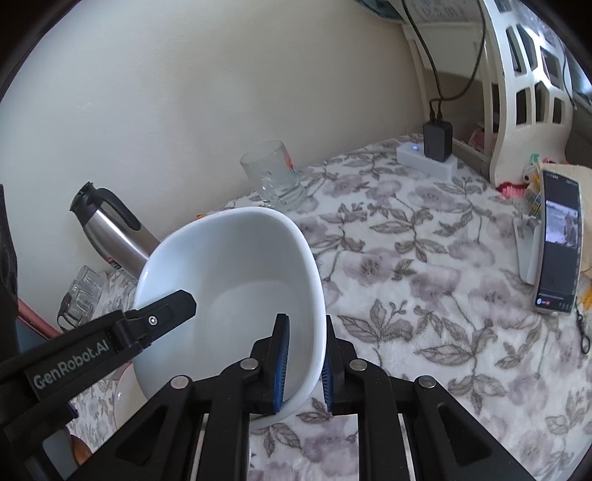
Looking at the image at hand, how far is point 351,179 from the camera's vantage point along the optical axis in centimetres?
39.3

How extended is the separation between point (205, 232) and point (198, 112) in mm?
417

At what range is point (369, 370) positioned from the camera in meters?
0.071

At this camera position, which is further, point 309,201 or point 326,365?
point 309,201

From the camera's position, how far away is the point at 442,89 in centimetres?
37.0

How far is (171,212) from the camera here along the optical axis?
0.526m

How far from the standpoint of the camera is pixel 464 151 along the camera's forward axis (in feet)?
1.116

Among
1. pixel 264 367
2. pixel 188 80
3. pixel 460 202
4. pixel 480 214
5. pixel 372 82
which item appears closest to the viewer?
pixel 264 367

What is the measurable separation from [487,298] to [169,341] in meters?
0.295

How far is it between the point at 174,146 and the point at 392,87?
520mm

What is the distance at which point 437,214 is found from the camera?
279 mm

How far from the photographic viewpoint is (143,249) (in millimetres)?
418

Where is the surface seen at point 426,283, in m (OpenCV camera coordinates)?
(0.142, 0.025, 0.229)

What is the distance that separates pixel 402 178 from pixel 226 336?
0.364 meters

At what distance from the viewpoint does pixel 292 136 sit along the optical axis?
45.6cm

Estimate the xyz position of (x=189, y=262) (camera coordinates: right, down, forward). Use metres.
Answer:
(-0.071, 0.001, 0.134)

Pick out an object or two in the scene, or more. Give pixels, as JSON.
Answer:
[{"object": "phone", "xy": [559, 244]}]

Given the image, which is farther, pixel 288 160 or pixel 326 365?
pixel 288 160
